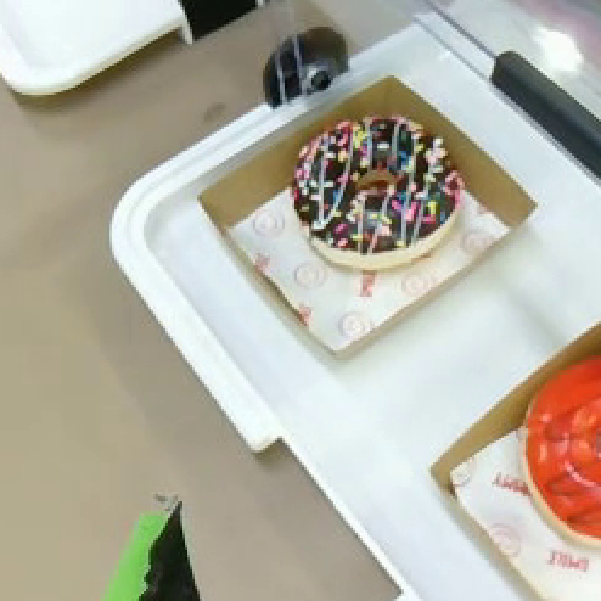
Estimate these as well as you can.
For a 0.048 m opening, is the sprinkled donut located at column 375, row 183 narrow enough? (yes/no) No
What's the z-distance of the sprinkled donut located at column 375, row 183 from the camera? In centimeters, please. 47.7
